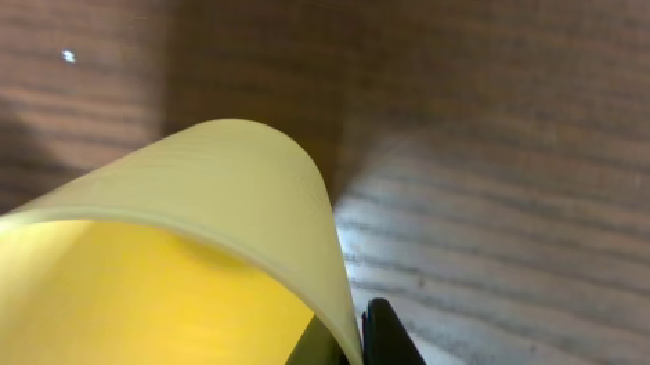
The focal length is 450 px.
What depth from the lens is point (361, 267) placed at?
159 mm

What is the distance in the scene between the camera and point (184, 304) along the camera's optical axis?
0.448ft

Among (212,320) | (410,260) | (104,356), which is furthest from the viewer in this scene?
(410,260)

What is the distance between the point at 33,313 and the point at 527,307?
0.15 m

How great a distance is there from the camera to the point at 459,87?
0.14m

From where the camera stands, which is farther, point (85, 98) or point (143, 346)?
point (85, 98)

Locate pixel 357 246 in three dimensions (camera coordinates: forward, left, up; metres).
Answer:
(0.157, -0.011, -0.022)

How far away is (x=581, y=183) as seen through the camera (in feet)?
0.47

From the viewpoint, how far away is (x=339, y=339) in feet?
0.23

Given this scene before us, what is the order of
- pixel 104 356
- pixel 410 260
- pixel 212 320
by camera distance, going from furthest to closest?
1. pixel 410 260
2. pixel 212 320
3. pixel 104 356

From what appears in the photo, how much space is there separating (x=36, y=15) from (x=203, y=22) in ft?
0.18

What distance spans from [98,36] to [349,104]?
0.08 metres

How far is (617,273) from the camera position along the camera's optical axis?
0.15m

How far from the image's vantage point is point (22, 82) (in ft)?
0.49

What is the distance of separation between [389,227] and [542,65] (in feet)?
0.23

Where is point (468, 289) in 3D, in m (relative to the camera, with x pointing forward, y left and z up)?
(0.158, -0.051, -0.038)

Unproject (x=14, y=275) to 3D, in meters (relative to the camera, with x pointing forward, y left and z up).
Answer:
(0.100, 0.066, -0.020)

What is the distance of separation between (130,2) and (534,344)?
181 mm

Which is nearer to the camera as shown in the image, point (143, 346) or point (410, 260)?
point (143, 346)

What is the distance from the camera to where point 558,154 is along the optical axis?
0.462 feet

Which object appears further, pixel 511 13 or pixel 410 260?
pixel 410 260

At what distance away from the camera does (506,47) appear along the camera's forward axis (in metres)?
0.13

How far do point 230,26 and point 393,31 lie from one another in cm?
5.0
